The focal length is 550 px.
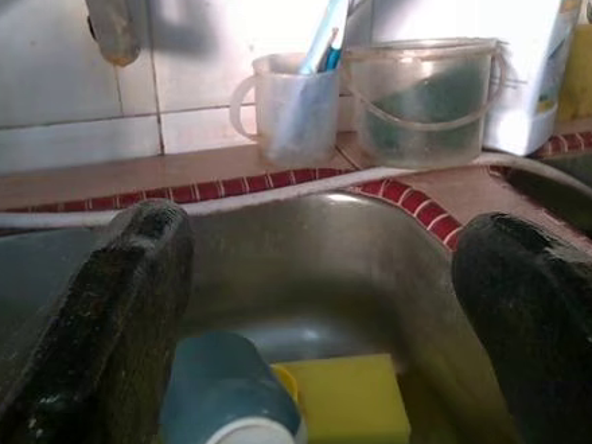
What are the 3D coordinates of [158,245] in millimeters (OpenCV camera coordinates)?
(-21, 3, 81)

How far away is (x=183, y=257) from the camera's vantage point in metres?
0.096

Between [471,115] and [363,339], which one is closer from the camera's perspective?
[471,115]

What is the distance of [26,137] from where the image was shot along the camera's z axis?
16.56 inches

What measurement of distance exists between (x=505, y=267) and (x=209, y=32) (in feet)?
1.278

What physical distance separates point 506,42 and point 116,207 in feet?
1.094

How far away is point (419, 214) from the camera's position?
1.298 feet

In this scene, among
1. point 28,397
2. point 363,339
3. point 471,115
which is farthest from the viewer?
point 363,339

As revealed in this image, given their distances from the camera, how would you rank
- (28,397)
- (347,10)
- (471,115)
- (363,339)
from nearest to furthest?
(28,397) → (347,10) → (471,115) → (363,339)

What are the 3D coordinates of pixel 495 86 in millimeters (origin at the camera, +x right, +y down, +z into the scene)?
(169, -115, 449)

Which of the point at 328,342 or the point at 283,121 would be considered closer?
the point at 283,121

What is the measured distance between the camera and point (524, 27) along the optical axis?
1.368ft

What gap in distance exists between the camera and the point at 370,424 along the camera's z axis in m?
0.393

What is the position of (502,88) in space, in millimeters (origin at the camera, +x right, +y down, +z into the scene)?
(173, -113, 446)

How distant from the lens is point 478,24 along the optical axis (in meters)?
0.440

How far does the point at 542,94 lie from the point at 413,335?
225 mm

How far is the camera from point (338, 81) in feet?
1.362

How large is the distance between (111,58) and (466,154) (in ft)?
0.897

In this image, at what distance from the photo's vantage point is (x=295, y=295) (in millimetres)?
462

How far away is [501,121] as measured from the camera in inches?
18.03

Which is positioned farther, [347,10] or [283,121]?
[283,121]

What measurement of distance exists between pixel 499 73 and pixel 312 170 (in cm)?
17.6

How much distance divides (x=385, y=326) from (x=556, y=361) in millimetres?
385
